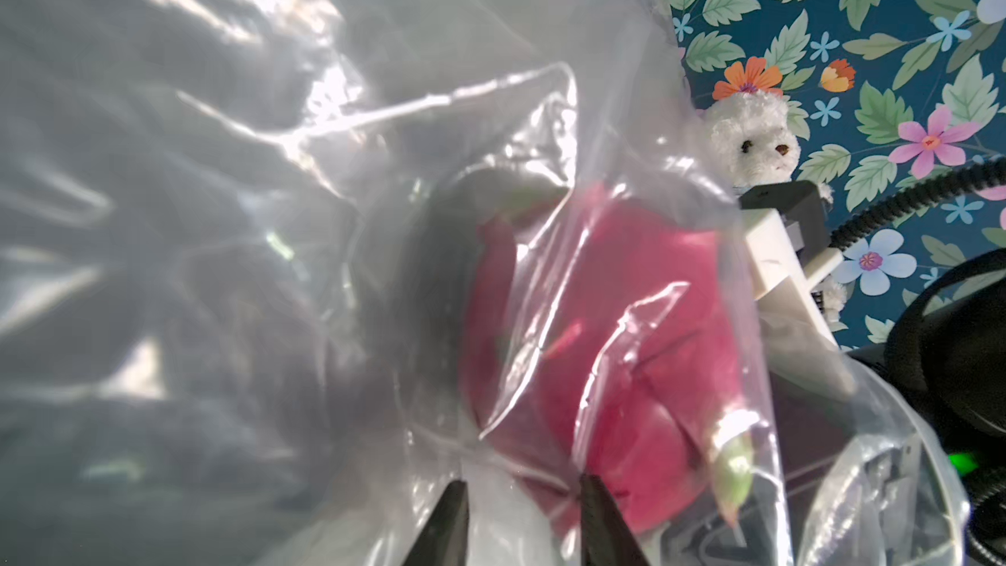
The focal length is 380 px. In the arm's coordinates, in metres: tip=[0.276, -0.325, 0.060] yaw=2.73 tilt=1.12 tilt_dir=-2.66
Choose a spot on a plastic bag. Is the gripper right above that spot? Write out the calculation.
Plastic bag: pixel (864, 459)
Spot straight below the gripper: (406, 476)
Error right in the image ≈ 0.081 m
Error up in the image ≈ 0.005 m
Image right, in the arm's axes = (cos(yaw), sin(yaw)) = (cos(2.73), sin(2.73)) = (-0.916, 0.400)
Image up, in the arm's axes = (-sin(yaw), cos(yaw)) = (-0.400, -0.916)
Move = error right × image right + error up × image up = 0.081 × (-0.916, 0.400) + 0.005 × (-0.400, -0.916) = (-0.076, 0.028) m
Target = tip + move = (0.276, -0.325) + (-0.076, 0.028) = (0.200, -0.297) m
Distance to move = √((-0.076)² + 0.028²) = 0.081 m
Lined up (within 0.02 m)? 0.081 ≥ 0.02, so no
